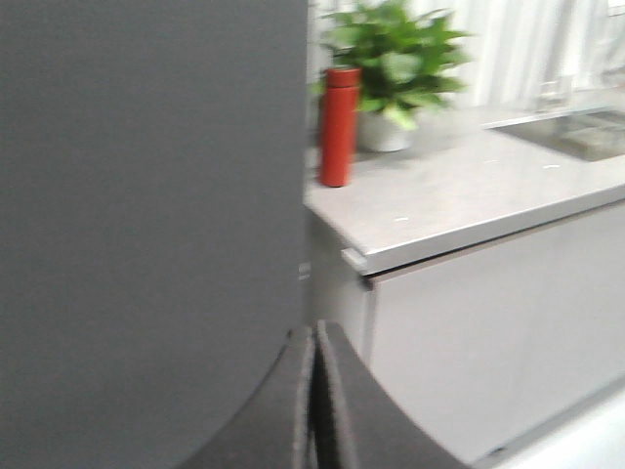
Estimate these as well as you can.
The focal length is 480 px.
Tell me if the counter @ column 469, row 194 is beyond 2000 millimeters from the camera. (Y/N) N
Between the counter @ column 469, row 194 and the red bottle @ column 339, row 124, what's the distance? 300 millimeters
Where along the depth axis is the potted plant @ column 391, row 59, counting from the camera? 969 millimeters
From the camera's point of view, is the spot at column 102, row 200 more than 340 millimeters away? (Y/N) Y
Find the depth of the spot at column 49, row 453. 517 millimeters
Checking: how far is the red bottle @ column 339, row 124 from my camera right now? 912 millimeters
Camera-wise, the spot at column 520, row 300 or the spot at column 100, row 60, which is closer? The spot at column 100, row 60
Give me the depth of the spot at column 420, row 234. 815 millimeters
